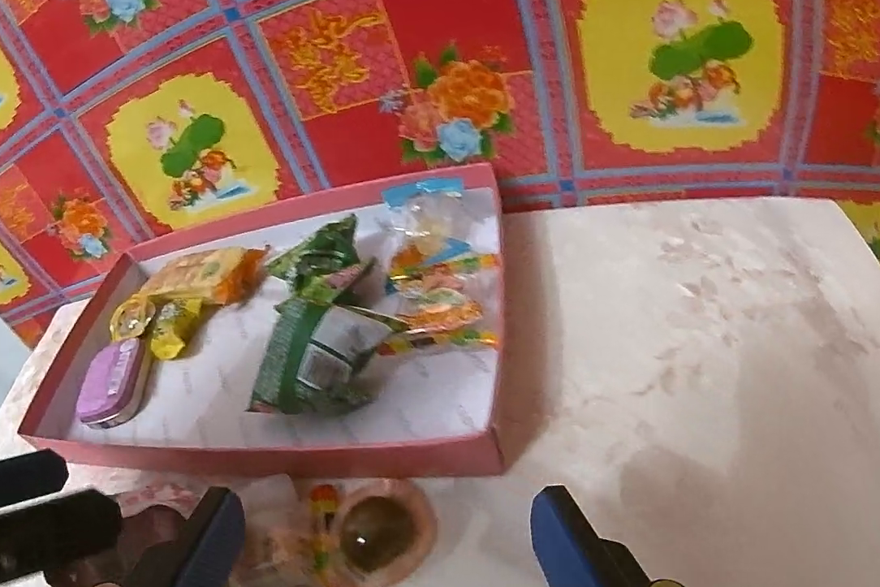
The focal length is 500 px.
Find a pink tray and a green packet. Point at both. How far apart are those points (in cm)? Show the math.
Pink tray: at (431, 424), depth ~ 20.3 cm
Green packet: at (318, 347), depth ~ 19.3 cm
Offset across the image ~ 5.4 cm
Depth offset = 20.3 - 19.3 = 1.0 cm
Total distance = sqrt(offset across the image**2 + depth offset**2) = sqrt(5.4**2 + 1.0**2) = 5.5 cm
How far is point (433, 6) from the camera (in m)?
0.195
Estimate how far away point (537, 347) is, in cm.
21.3
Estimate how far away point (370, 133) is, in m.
0.259
